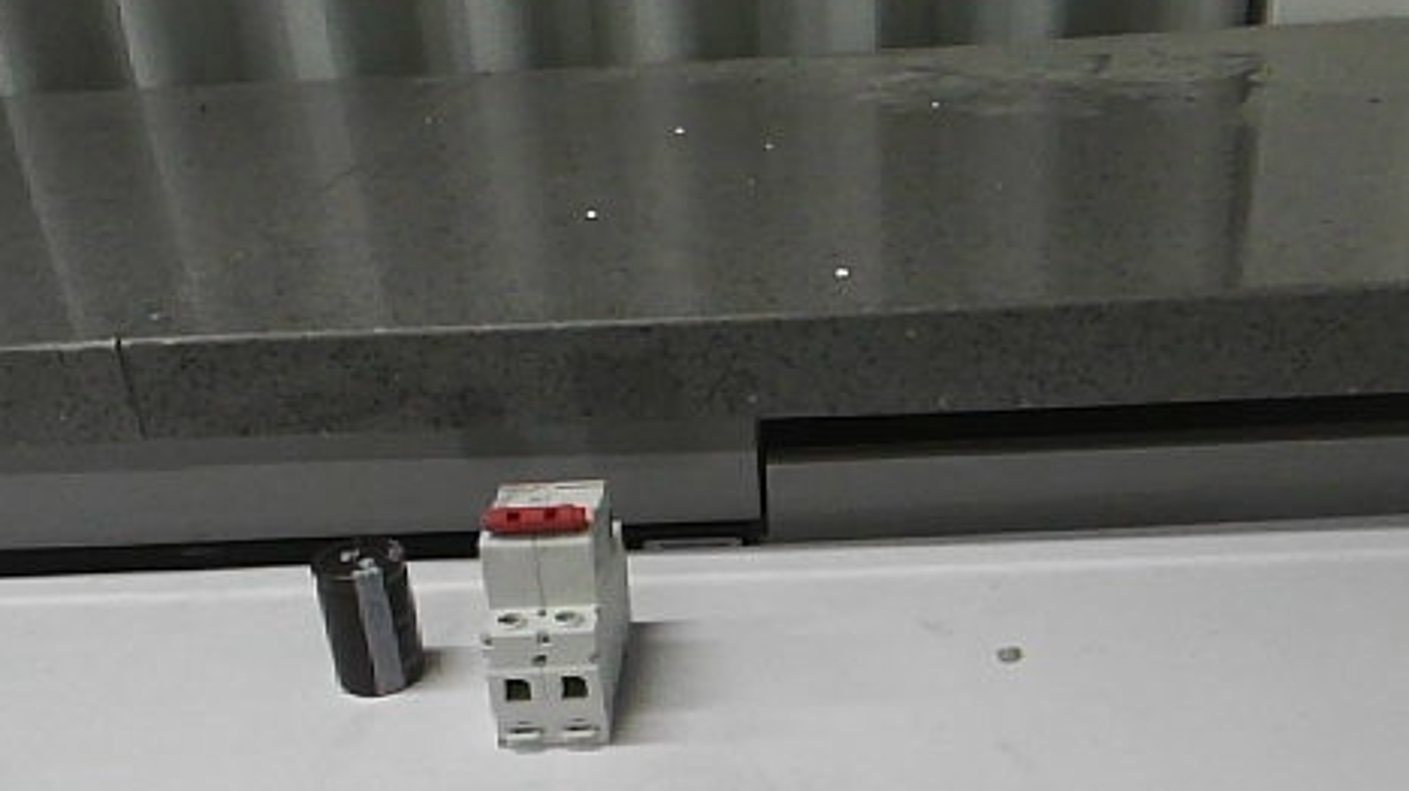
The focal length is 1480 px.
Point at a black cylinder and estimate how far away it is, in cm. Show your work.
Pixel: (360, 575)
Endpoints: (353, 539), (387, 692)
Size in pixels = √((387 − 353)² + (692 − 539)²) = 157 px
Real size ≈ 5.2 cm
Distance from the camera = focal length × real size / size in pixels = 1480 × 5.2 / 157 = 49.0 cm
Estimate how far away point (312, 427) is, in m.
0.553
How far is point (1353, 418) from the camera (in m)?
0.566
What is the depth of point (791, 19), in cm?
106.3
